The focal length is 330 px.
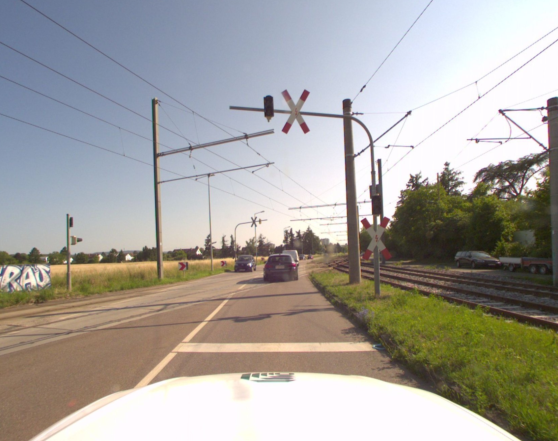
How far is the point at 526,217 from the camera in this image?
20.2 meters

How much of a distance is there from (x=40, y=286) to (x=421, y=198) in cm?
4199

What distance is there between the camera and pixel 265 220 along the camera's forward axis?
3865cm

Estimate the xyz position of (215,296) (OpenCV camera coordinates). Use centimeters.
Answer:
(-221, 260, 1104)

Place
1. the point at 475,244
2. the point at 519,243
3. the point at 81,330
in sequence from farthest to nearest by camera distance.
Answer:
the point at 475,244 → the point at 519,243 → the point at 81,330

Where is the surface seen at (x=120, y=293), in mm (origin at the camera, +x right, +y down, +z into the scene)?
(-6823, 3070, 13467)

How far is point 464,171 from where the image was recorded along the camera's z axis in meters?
77.3

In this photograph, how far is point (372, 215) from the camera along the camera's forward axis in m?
40.0

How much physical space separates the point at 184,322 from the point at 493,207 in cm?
3215

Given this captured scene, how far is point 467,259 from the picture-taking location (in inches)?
1078

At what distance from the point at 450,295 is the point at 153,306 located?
31.0 ft

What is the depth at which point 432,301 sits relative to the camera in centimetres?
719

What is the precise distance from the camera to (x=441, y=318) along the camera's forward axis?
5694 millimetres

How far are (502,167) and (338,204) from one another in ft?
94.7

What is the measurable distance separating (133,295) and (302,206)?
31.4m

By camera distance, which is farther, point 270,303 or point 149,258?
point 149,258

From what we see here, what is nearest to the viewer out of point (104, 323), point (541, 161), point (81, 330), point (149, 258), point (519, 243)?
point (81, 330)

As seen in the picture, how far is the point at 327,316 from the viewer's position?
7.46 meters

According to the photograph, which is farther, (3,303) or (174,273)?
(174,273)

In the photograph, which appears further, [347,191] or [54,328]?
[347,191]

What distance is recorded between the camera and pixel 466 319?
4911 millimetres

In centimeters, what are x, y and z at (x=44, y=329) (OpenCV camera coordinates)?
(-470, 214, 614)

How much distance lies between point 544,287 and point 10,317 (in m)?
17.6
